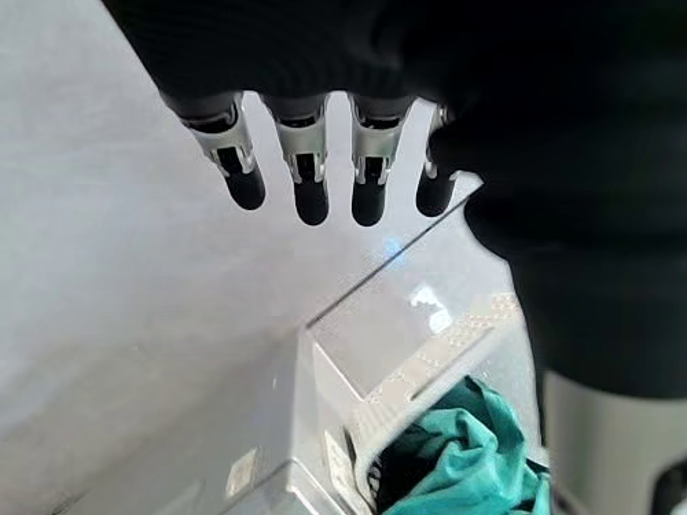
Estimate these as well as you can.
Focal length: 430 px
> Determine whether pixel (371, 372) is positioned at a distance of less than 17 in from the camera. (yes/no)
no
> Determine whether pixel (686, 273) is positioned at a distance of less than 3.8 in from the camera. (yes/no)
yes
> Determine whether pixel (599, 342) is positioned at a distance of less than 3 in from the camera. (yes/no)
yes
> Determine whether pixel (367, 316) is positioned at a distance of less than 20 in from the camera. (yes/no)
no
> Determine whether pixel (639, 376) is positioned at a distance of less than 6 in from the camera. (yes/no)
yes
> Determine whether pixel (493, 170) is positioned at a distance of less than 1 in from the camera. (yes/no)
no
